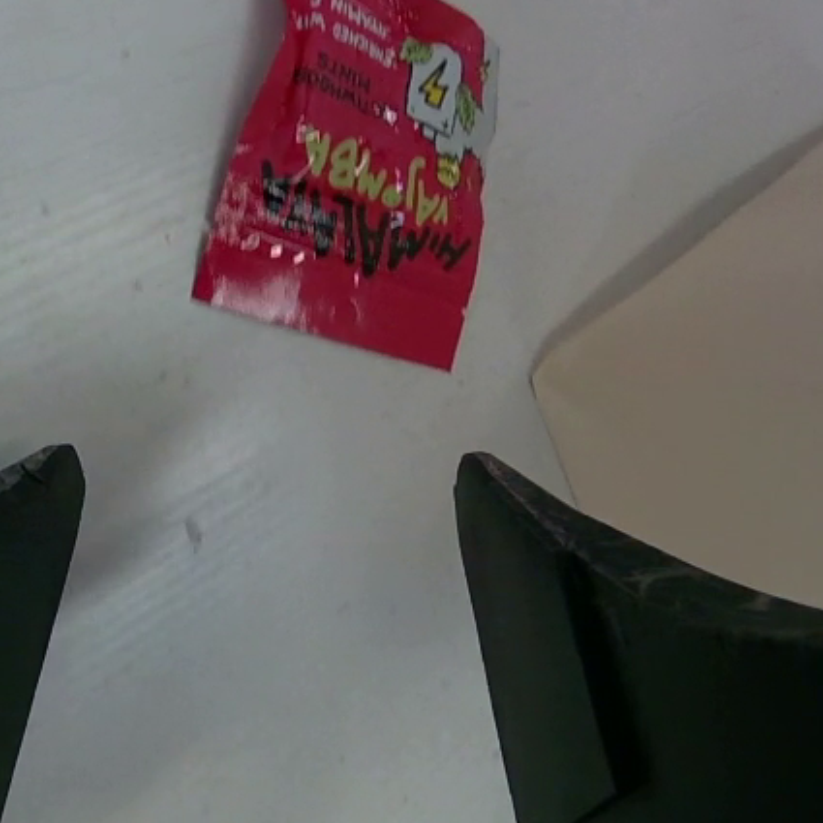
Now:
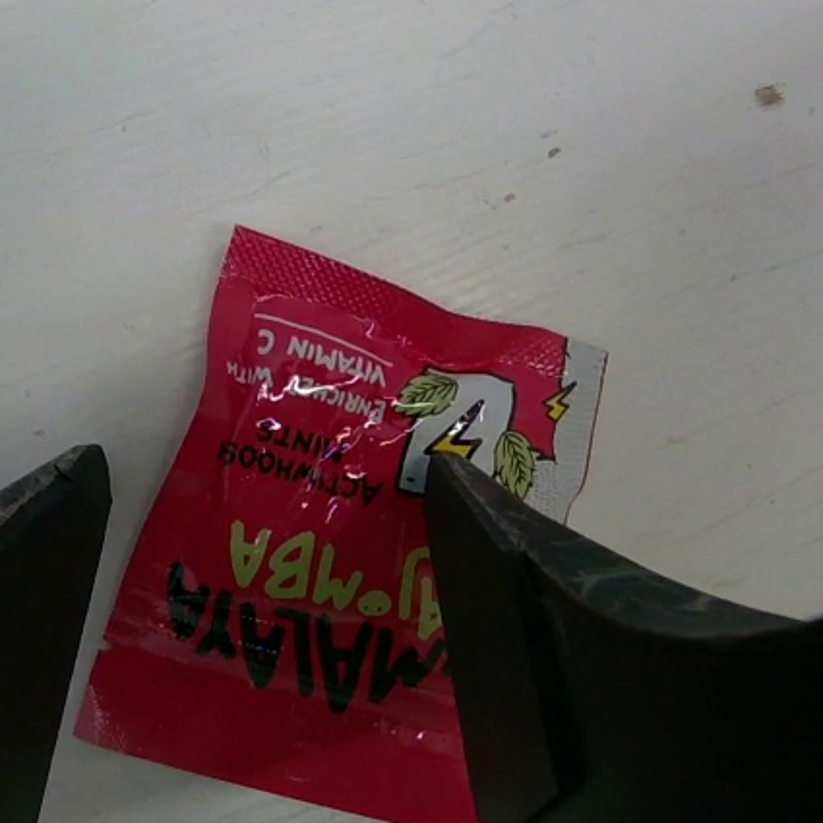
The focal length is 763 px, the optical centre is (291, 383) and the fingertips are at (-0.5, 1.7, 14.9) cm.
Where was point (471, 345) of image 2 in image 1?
[437, 20]
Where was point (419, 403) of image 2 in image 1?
[413, 54]
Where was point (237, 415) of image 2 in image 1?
[303, 47]
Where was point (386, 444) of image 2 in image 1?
[396, 80]
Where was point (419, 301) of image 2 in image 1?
out of view
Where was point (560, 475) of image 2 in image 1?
[485, 121]
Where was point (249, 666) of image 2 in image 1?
[315, 238]
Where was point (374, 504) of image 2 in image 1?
[392, 122]
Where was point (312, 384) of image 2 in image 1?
[348, 32]
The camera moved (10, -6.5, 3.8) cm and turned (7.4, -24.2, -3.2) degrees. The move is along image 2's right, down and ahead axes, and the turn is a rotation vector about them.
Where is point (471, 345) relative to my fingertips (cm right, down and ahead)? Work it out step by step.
Same point in image 1: (437, 20)
Lens distortion: small
Without the rotation = (437, 20) rotated by (-7.4, 24.2, 3.2) degrees = (827, 97)
Parallax in x = 827 - 471 = 356 px
Pixels from centre = 827 - 291 = 536 px
Depth = (focal length * move right - pixels from centre * move ahead) / parallax = (763 * 10 - 536 * 3.8) / 356 = (7630 - 2036.8) / 356 = 5593.2 / 356 = 15.7 cm
Right of the camera = (x - centre x) * depth / focal length = (471 - 291) * 15.7 / 763 = 3.7 cm
Down from the camera = (y - centre y) * depth / focal length = (345 - 383) * 15.7 / 763 = -0.8 cm
From the fingertips = (right, down, depth) - fingertips = (3.7, -0.8, 15.7) - (-0.5, 1.7, 14.9) = (4.2, -2.5, 0.8) cm
Between the fingers? no
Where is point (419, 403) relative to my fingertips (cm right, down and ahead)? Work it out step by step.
Same point in image 1: (413, 54)
Lens distortion: small
Without the rotation = (413, 54) rotated by (-7.4, 24.2, 3.2) degrees = (795, 137)
Parallax in x = 795 - 419 = 376 px
Pixels from centre = 795 - 291 = 504 px
Depth = (focal length * move right - pixels from centre * move ahead) / parallax = (763 * 10 - 504 * 3.8) / 376 = (7630 - 1915.2) / 376 = 5714.8 / 376 = 15.2 cm
Right of the camera = (x - centre x) * depth / focal length = (419 - 291) * 15.2 / 763 = 2.5 cm
Down from the camera = (y - centre y) * depth / focal length = (403 - 383) * 15.2 / 763 = 0.4 cm
From the fingertips = (right, down, depth) - fingertips = (2.5, 0.4, 15.2) - (-0.5, 1.7, 14.9) = (3.0, -1.3, 0.3) cm
Between the fingers? maybe
